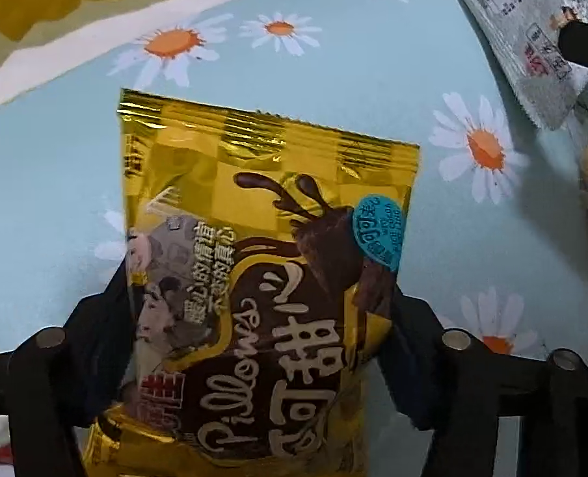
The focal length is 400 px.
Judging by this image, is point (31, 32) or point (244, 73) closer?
point (244, 73)

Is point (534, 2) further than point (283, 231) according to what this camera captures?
Yes

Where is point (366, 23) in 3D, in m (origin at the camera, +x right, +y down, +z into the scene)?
(0.039, -0.107, 0.182)

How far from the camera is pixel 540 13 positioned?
0.153m

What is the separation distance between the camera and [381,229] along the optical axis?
97 millimetres

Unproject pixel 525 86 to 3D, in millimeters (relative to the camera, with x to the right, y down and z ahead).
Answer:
(120, -70, 169)

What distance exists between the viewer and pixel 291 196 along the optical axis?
0.301 ft

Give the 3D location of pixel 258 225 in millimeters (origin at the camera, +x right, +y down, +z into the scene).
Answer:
(-8, -3, 89)

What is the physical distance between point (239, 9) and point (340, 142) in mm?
125

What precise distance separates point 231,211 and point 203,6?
1.306 ft

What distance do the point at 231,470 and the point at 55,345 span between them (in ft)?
0.165

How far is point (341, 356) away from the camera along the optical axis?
8.9 cm

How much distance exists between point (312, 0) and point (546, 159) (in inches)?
5.97

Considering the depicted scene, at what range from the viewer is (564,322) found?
15.8 centimetres

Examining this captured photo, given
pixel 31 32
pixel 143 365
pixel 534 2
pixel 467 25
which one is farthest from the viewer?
pixel 31 32

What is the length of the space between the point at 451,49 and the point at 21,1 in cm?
46.0

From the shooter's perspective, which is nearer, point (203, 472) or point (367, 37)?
point (203, 472)

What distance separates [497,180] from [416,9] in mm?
108

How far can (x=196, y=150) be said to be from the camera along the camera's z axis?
0.087 meters

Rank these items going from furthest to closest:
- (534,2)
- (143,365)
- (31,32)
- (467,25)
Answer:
(31,32)
(467,25)
(534,2)
(143,365)

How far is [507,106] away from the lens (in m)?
0.186

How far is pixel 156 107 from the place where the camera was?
8.5cm

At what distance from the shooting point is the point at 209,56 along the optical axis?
0.158m
